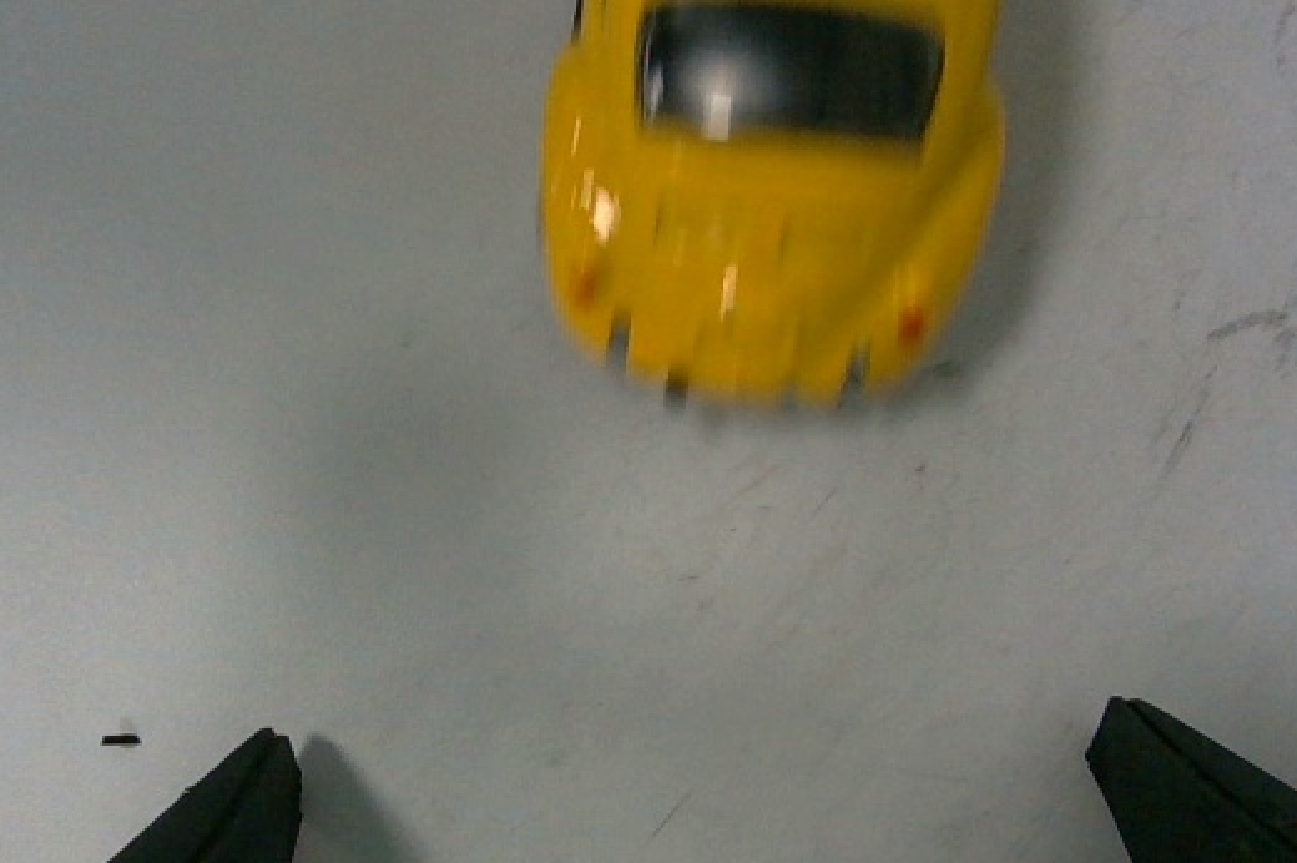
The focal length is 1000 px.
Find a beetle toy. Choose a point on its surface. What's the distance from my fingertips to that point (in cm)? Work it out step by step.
Where the fingertips would meet: at (652, 744), depth ≈ 10.0 cm
Beetle toy: at (779, 148), depth ≈ 8.7 cm
Ahead = object depth - fingertip depth = 8.7 - 10.0 = -1.3 cm
Right of the fingertips ≈ 1.0 cm
Down from the fingertips ≈ -5.5 cm
Total distance = √(ahead² + right² + down²) = √((-1.3)² + 1.0² + (-5.5)²) = 5.7 cm
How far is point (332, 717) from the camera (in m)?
0.10
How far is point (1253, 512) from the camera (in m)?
0.11
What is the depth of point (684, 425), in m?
0.11
